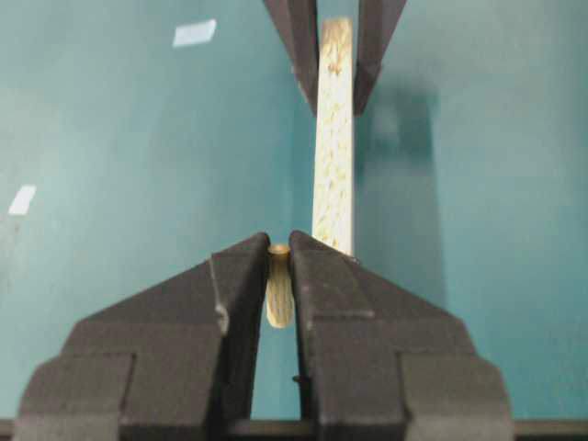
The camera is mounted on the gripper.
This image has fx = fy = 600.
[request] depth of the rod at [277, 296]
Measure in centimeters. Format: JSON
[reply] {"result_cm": 15.9}
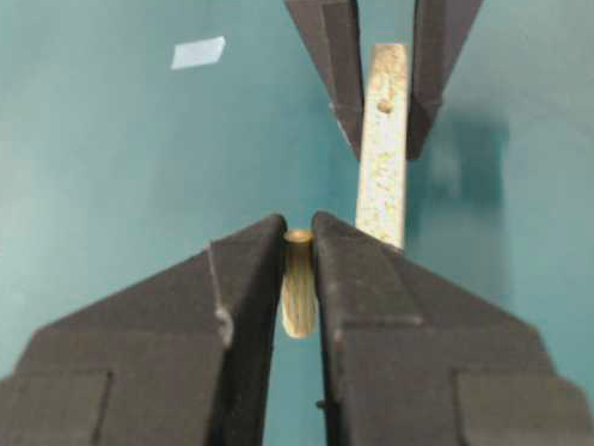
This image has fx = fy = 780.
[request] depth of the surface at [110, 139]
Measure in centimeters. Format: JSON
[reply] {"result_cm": 40.8}
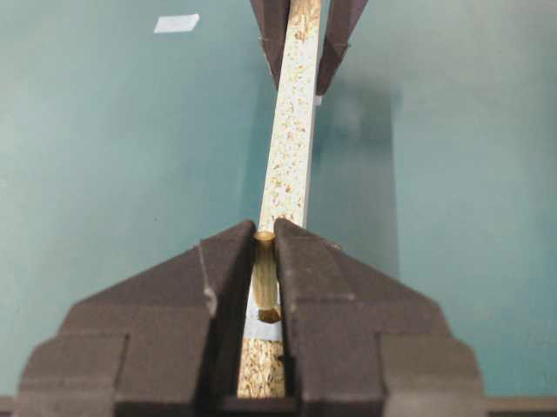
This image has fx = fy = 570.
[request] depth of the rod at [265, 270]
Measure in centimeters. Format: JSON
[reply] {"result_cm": 15.5}
